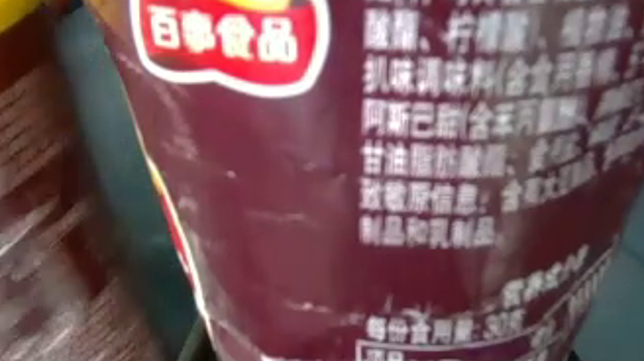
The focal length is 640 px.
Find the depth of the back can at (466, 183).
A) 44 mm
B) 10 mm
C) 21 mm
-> A) 44 mm
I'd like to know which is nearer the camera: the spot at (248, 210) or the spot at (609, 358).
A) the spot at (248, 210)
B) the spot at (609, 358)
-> A) the spot at (248, 210)
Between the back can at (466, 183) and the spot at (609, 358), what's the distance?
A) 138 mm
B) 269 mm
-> B) 269 mm
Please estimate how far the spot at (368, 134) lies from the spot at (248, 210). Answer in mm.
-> 11 mm
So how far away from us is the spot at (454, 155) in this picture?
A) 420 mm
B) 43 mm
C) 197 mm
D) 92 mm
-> B) 43 mm
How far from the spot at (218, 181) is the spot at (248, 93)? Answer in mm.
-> 8 mm
